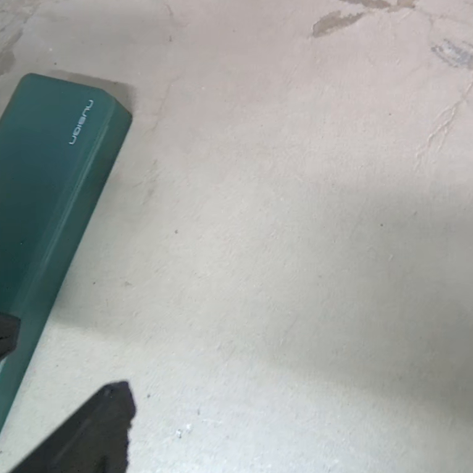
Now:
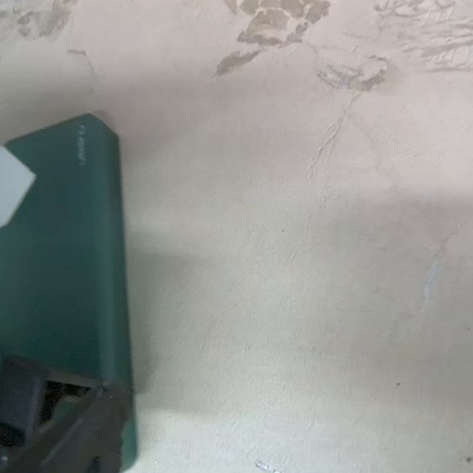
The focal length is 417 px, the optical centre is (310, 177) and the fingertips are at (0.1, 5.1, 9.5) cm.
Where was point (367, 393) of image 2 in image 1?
out of view
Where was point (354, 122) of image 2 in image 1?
out of view
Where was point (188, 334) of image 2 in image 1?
[267, 326]
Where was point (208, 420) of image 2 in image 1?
[286, 425]
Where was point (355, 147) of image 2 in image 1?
out of view
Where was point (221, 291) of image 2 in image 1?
[307, 284]
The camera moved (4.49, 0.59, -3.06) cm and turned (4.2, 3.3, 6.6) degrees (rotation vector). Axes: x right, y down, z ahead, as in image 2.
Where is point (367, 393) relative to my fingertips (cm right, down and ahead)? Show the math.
In image 1: out of view, so can't triangulate
Estimated depth: about 21.1 cm
Right of the camera: about 2.9 cm
Down from the camera: about 10.2 cm
From the fingertips = (right, down, depth) - fingertips = (2.9, 10.2, 21.1) - (0.1, 5.1, 9.5) = (2.8, 5.1, 11.6) cm
Between the fingers? no
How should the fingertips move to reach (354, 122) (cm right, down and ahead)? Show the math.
In image 1: out of view, so can't triangulate
Estimated depth: about 26.6 cm
Right of the camera: about 2.8 cm
Down from the camera: about -3.2 cm
From the fingertips = (right, down, depth) - fingertips = (2.8, -3.2, 26.6) - (0.1, 5.1, 9.5) = (2.7, -8.3, 17.1) cm
Between the fingers? no
